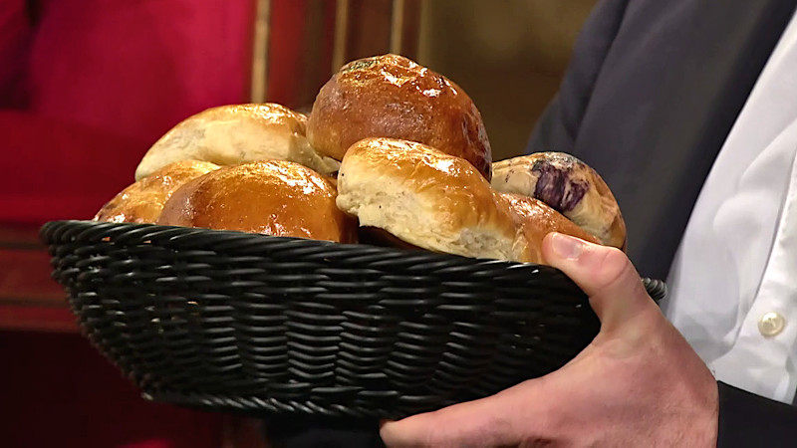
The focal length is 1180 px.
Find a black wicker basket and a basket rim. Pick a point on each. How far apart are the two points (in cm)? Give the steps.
Black wicker basket: pixel (315, 321), depth ≈ 54.5 cm
Basket rim: pixel (168, 234), depth ≈ 53.5 cm
Difference in the image plane ≈ 7.7 cm
Depth difference = 54.5 − 53.5 = 1.0 cm
Straight-line distance = √(difference in the image plane² + depth difference²) = √(7.7² + 1.0²) = 7.8 cm
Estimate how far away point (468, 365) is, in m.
0.559
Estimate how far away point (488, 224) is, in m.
0.572
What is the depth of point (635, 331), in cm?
58.9
